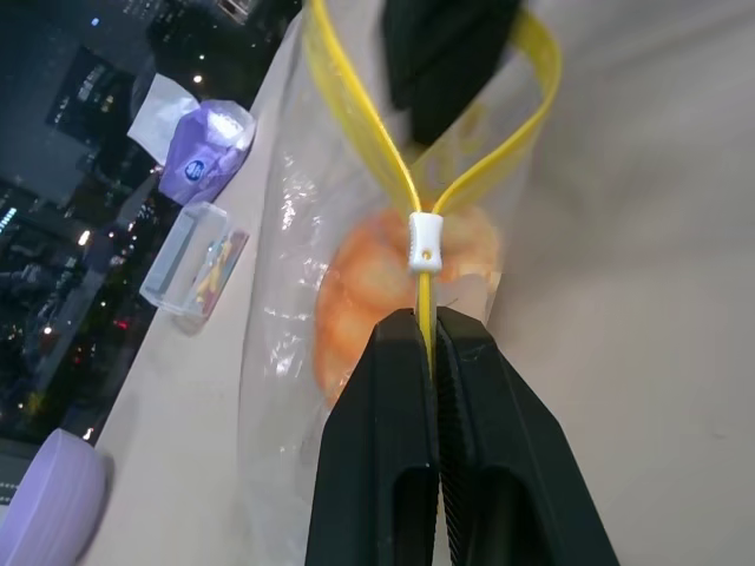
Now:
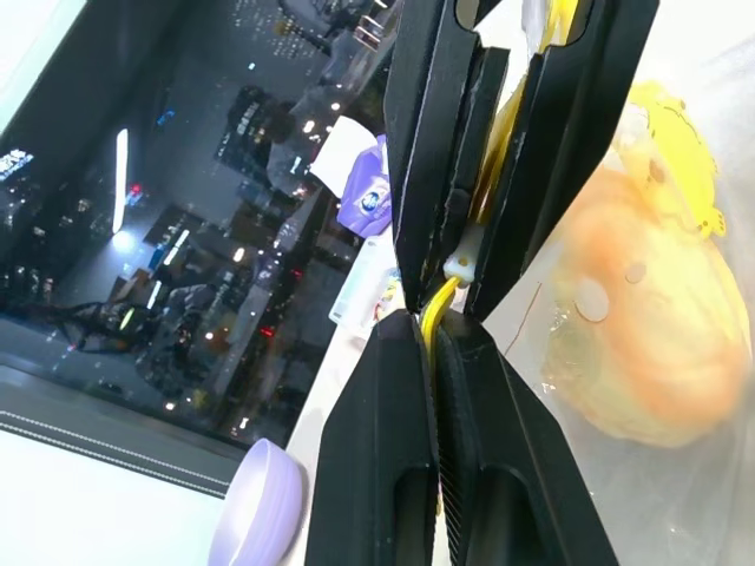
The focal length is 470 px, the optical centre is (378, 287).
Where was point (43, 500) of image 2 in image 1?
out of view
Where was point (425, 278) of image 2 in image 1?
moved
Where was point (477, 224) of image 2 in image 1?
moved
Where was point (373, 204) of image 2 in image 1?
[197, 173]
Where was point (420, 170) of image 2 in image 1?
moved
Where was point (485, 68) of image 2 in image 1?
moved
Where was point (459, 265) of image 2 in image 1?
moved
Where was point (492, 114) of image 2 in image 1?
moved
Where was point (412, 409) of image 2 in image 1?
on the gripper
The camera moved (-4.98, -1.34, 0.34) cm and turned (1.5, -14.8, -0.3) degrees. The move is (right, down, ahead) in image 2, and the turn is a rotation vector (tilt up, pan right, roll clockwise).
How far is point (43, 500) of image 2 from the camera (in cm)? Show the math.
Match in image 1: out of view, so can't triangulate
Depth ≈ 69.5 cm
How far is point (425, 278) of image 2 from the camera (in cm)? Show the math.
Match in image 1: it moved, so can't triangulate
Depth ≈ 9.2 cm
